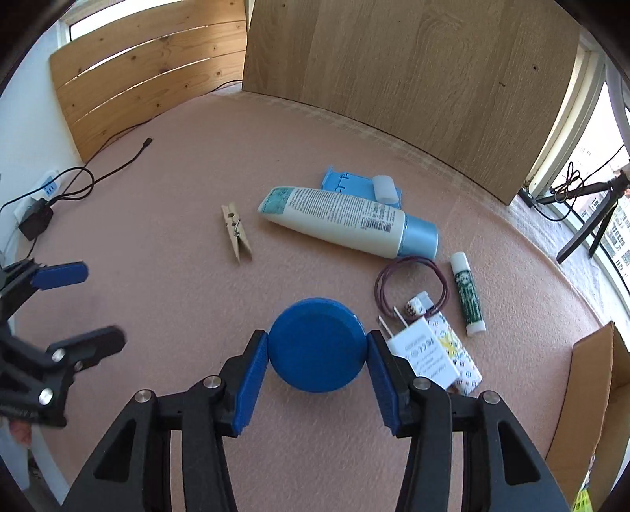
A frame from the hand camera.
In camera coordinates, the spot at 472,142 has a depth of 240 mm.
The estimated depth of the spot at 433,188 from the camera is 245 mm.
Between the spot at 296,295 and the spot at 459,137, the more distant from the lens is the spot at 459,137.
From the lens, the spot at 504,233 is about 220 mm away.
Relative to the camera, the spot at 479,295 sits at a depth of 176 mm.
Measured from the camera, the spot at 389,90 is 264 mm away.
